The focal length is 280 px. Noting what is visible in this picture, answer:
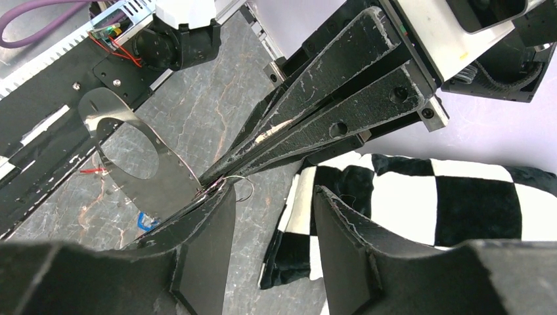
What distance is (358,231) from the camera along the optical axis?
0.084m

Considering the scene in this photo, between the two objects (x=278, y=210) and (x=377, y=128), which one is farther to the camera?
(x=278, y=210)

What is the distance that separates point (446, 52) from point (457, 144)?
0.698 meters

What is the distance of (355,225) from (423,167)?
645 mm

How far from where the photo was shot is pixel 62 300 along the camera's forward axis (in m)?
0.034

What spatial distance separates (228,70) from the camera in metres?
0.586

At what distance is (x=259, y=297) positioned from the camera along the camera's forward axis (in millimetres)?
636

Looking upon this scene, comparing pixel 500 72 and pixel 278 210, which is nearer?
pixel 500 72

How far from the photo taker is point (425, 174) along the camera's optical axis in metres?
0.636

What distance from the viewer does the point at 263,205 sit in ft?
2.125

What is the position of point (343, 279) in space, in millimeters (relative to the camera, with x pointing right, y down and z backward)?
(20, 37, -85)

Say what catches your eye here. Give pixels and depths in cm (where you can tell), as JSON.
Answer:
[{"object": "blue key", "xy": [146, 222]}, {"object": "red key", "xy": [92, 171], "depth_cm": 41.7}, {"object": "keyring", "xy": [131, 157]}]

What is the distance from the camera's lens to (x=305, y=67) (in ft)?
0.541

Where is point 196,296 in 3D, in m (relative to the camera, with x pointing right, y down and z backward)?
(-0.022, 0.037, -0.076)

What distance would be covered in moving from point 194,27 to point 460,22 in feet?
1.061

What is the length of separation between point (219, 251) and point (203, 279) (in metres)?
0.022

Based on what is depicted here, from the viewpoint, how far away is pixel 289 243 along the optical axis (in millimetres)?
645

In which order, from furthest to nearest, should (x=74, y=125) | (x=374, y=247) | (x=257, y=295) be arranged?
(x=257, y=295) > (x=74, y=125) > (x=374, y=247)
